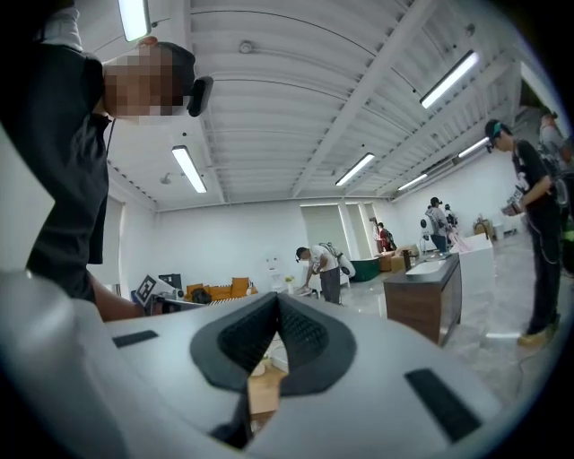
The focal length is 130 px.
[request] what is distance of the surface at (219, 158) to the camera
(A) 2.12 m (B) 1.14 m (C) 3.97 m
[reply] A
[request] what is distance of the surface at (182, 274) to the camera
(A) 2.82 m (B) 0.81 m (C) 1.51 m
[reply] A
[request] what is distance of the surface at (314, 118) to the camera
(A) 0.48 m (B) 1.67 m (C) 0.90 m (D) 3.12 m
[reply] B
